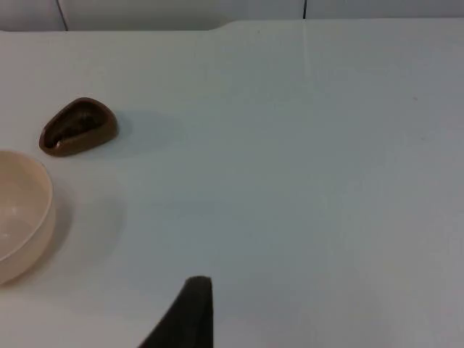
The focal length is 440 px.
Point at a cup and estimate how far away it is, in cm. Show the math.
Position in the image: (90, 140)
Opposite edges: (39, 143), (111, 112)
Span in pixels = sqrt((111 - 39)**2 + (143 - 112)**2) = 78 px
True span ~ 9.1 cm
Distance from the camera = focal length * true span / span in pixels = 440 * 9.1 / 78 = 51.3 cm
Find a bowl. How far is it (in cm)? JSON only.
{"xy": [29, 218], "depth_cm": 47.6}
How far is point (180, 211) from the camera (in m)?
0.475
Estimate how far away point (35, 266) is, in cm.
43.8
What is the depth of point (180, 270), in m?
0.429
